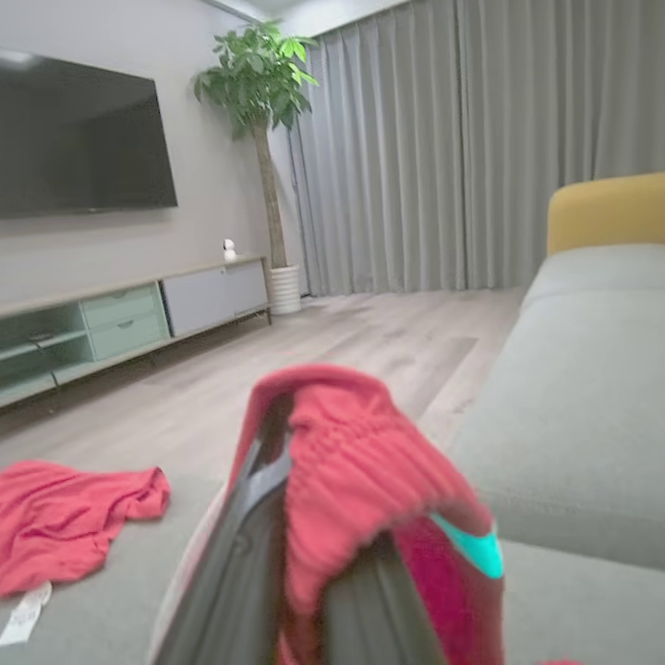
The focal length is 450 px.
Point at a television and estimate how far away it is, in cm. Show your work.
Pixel: (48, 123)
Endpoints: (41, 56), (51, 215)
Apparent size = sqrt((51 - 41)^2 + (215 - 56)^2) = 159 px
Physical size: about 75.2 cm
Distance from the camera = focal length * physical size / apparent size = 450 * 75.2 / 159 = 212.8 cm
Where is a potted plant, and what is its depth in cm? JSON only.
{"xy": [257, 77], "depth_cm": 298.9}
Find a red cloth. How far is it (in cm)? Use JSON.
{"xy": [31, 523], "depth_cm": 46.3}
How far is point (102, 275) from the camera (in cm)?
248.0
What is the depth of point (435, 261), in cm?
366.9
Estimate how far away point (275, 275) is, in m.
3.411
